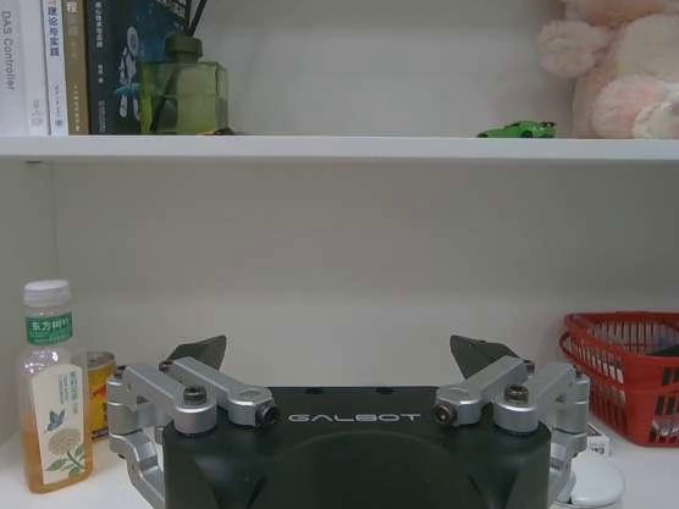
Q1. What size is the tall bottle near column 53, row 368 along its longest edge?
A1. 20.8 cm.

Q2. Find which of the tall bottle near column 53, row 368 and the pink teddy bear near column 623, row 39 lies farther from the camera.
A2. The pink teddy bear.

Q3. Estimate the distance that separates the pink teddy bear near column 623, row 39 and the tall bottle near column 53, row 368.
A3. 71.9 cm.

